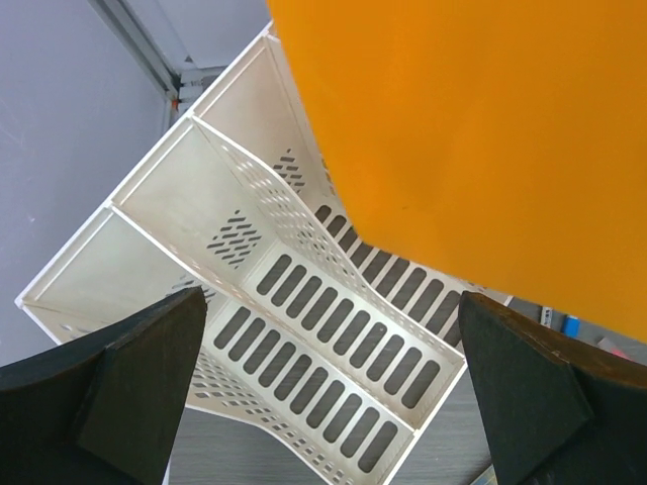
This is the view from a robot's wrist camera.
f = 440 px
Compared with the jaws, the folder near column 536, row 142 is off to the right.
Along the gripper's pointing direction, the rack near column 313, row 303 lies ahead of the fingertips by 198 millimeters.
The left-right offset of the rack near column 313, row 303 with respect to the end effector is 24 millimeters to the left.
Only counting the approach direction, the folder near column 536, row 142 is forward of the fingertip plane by 82 millimeters.
